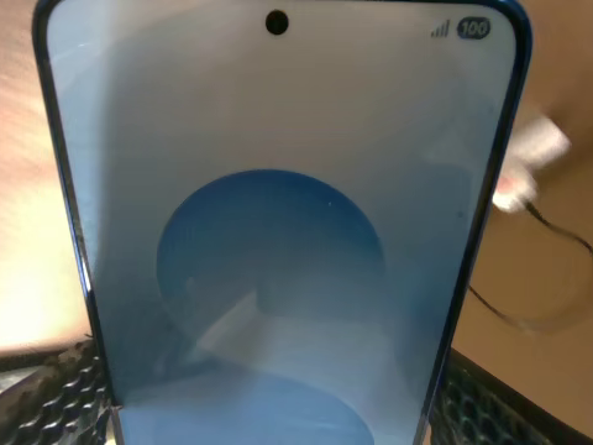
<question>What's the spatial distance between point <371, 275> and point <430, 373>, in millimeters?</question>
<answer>Around 28 mm.</answer>
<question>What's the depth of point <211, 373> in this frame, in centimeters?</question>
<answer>8.8 cm from the camera.</answer>
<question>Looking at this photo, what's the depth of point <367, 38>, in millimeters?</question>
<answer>Somewhere near 63 mm.</answer>
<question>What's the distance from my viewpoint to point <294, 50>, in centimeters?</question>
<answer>Maybe 6.4 cm.</answer>
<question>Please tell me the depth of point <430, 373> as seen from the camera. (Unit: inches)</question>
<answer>Close to 3.5 in.</answer>
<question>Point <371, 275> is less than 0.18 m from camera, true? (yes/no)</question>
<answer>Yes</answer>
